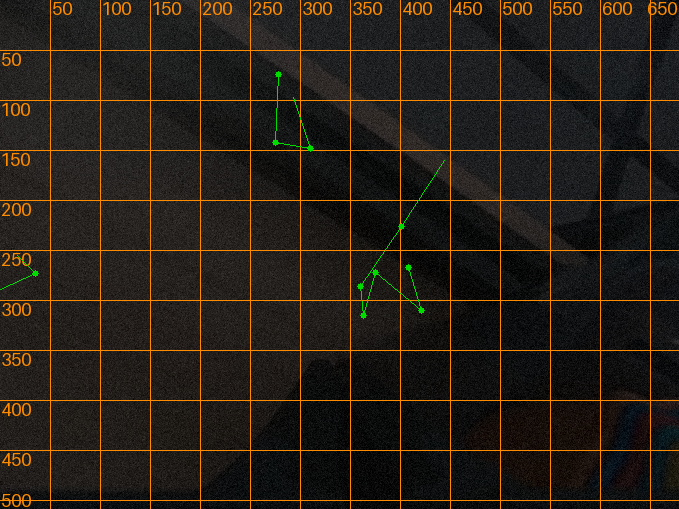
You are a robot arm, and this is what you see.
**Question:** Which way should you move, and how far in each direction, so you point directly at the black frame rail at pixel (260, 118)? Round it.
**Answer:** Left: 1 inch, up: 2 inches

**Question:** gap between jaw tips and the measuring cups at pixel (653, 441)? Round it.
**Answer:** About 3 inches

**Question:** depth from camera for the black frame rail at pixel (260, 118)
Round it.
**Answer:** About 5 inches

